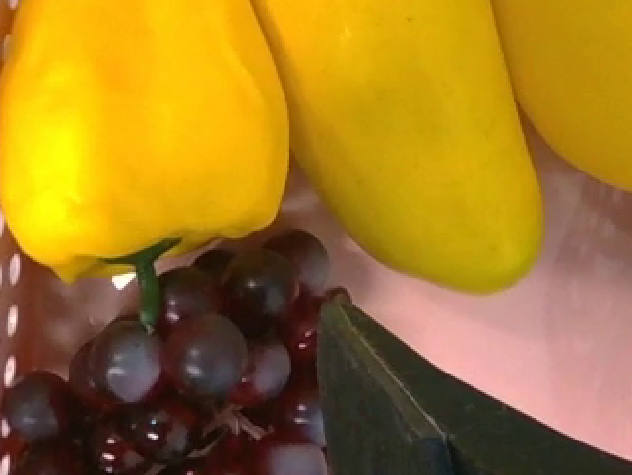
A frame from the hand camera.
<question>From this vantage point, how far off is the spot at pixel <388, 456>?</question>
<answer>99 mm</answer>
<question>Q: distance between the spot at pixel <479, 357> and the spot at pixel <388, 456>?</question>
<answer>173 mm</answer>
<question>What's the distance from my viewpoint to the spot at pixel <408, 73>?</question>
<answer>196 mm</answer>
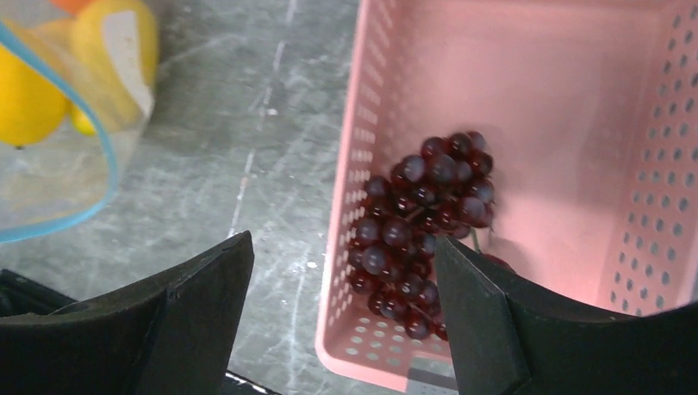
<question>From this vantage point, how far off is the spot at pixel <157, 311>?</question>
<answer>79 mm</answer>
<question>Q: distance between the spot at pixel <463, 368> and the spot at pixel <124, 61>?</question>
<answer>321 mm</answer>
<question>What's the distance from my viewpoint to the spot at pixel <165, 138>?</question>
<answer>365 mm</answer>
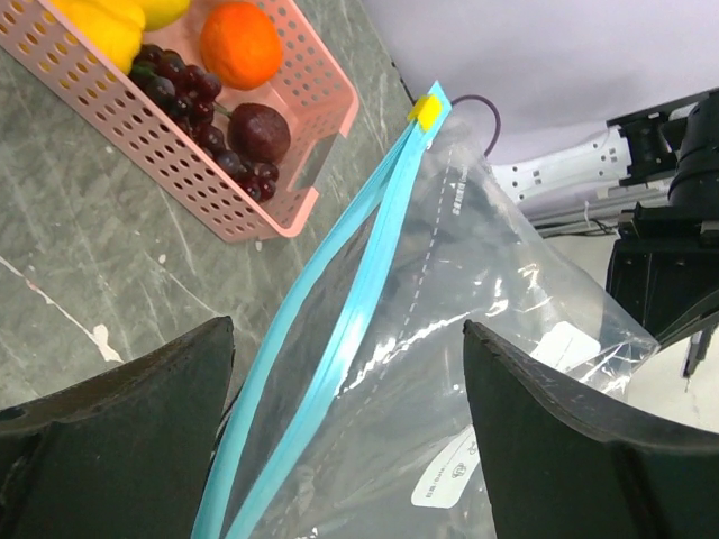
<question>From this vantage point, how far off is the spot at pixel <64, 307>?</question>
<answer>345 mm</answer>
<question>Q: distance between the spot at pixel <87, 453> and the spot at pixel <64, 307>?</question>
<answer>320 mm</answer>
<question>What's the distance from my viewpoint to the spot at pixel <699, 302>?</question>
<answer>280 mm</answer>
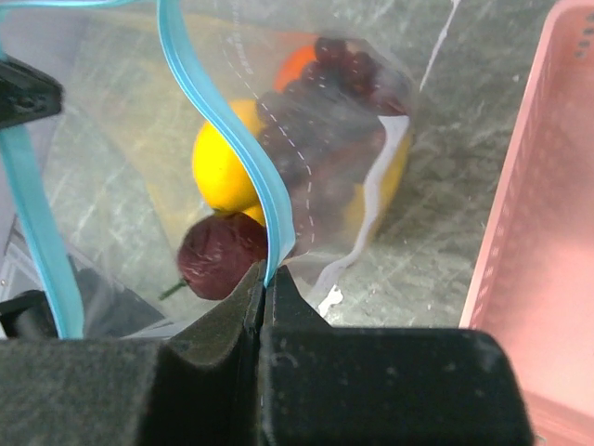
<question>From this vantage point, how far off is the spot at pixel <574, 349>?</question>
<answer>298 mm</answer>
<question>Q: distance between the spot at pixel <183, 117> and the spot at pixel <468, 140>?</question>
<answer>322 mm</answer>
<question>What's the distance from my viewpoint to the spot at pixel <468, 140>?</question>
<answer>338 mm</answer>
